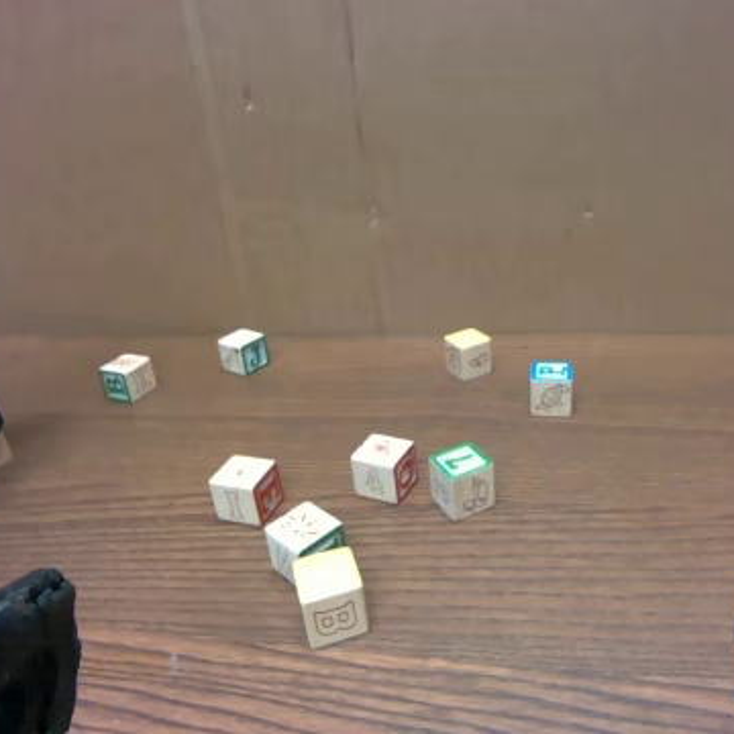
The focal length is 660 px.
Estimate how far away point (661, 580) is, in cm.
33.7
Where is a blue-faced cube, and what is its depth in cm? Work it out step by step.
Pixel: (549, 374)
Opposite edges: (552, 361), (552, 414)
Size in the image = 414 - 361 = 53 px
Real size ~ 3.9 cm
Depth = focal length * real size / size in the image = 660 * 3.9 / 53 = 48.6 cm
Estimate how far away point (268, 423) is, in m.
0.51
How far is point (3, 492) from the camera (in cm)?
45.4
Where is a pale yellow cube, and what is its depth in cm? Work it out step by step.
Pixel: (329, 578)
Opposite edges: (322, 554), (341, 639)
Size in the image = sqrt((341 - 322)**2 + (639 - 554)**2) = 87 px
Real size ~ 4.1 cm
Depth = focal length * real size / size in the image = 660 * 4.1 / 87 = 31.1 cm
